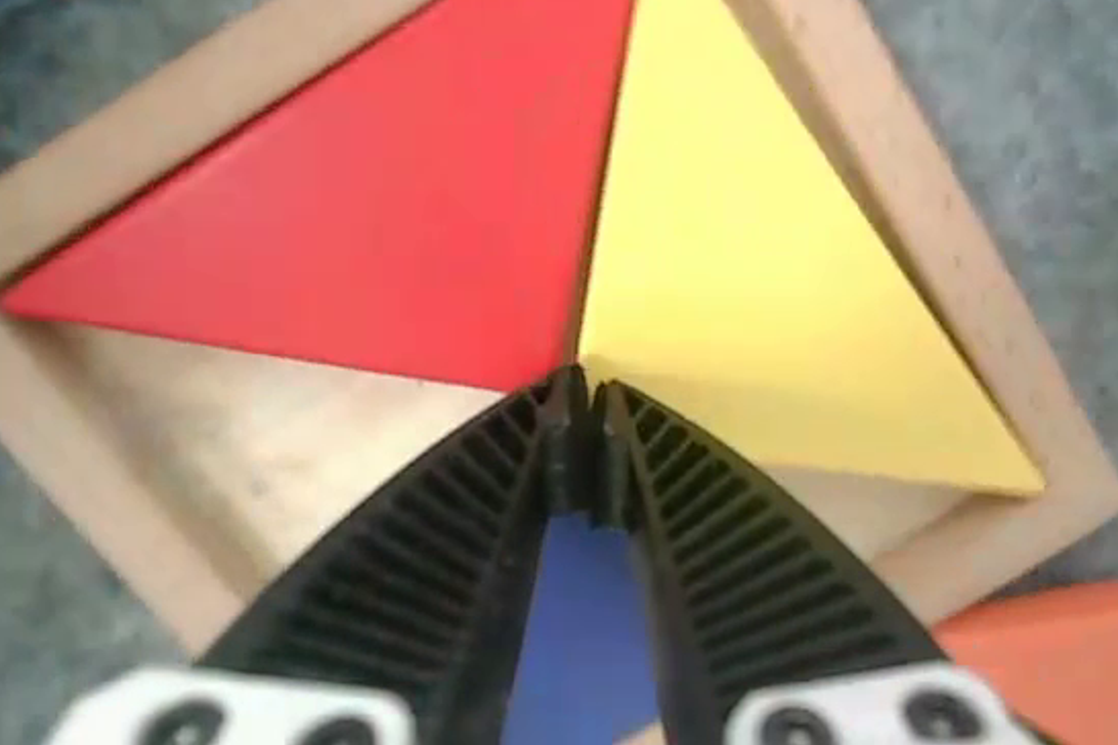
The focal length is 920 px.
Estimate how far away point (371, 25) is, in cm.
11.2
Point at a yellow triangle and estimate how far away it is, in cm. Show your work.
Position in the image: (758, 279)
Endpoints: (590, 375), (852, 200)
Apparent size = √((852 - 590)² + (375 - 200)²) = 315 px
Physical size ≈ 4.3 cm
Depth = focal length · physical size / apparent size = 920 · 4.3 / 315 = 12.6 cm
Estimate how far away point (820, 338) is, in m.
0.129
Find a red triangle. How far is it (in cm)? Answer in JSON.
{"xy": [381, 203], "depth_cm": 11.7}
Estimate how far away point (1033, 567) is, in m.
0.143
